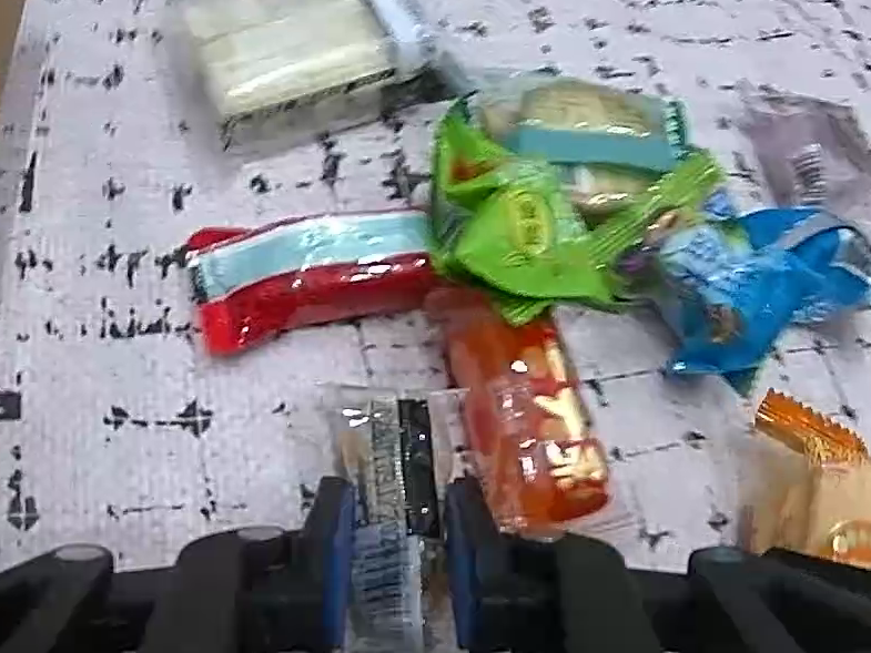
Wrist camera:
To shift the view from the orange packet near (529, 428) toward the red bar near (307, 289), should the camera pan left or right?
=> left
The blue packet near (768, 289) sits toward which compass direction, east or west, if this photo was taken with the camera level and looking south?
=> west
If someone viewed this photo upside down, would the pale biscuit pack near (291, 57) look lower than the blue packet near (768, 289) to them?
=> yes
